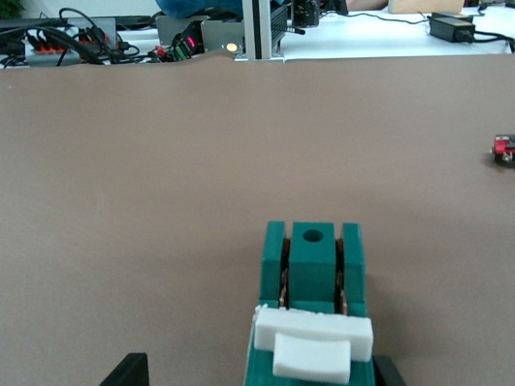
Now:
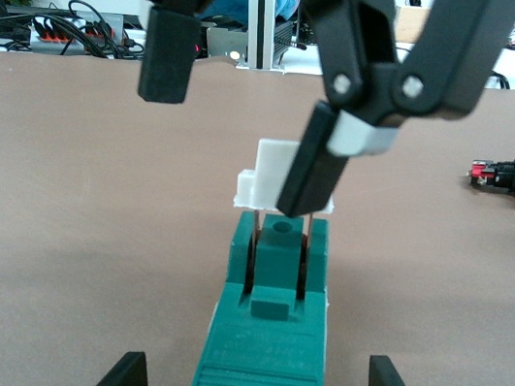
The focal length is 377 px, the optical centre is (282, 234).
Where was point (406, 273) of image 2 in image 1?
[441, 265]
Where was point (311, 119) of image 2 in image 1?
moved
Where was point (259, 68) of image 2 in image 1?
[258, 58]
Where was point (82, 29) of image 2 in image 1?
[76, 37]
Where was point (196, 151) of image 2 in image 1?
[206, 154]
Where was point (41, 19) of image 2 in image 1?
[34, 32]
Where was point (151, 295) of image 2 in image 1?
[181, 314]
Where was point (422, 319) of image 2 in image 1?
[464, 315]
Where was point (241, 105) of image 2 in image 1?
[245, 99]
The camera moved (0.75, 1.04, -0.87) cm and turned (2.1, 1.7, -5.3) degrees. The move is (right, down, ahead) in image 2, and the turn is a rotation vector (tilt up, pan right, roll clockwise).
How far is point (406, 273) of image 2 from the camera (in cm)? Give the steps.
Match in image 1: (441, 265)
Lens distortion: small
Without the rotation = (441, 265) rotated by (-2.1, -1.7, 5.3) degrees = (425, 292)
Parallax in x = 425 - 406 = 19 px
Pixels from centre = 425 - 282 = 143 px
Depth = (focal length × move right - pixels from centre × move ahead) / parallax = (377 × 0.75 - 143 × (-0.87)) / 19 = (282.75 - (-124.41)) / 19 = 407.16 / 19 = 21.4 cm
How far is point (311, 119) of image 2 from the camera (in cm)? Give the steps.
Match in image 1: it moved, so can't triangulate
Depth ≈ 12.4 cm
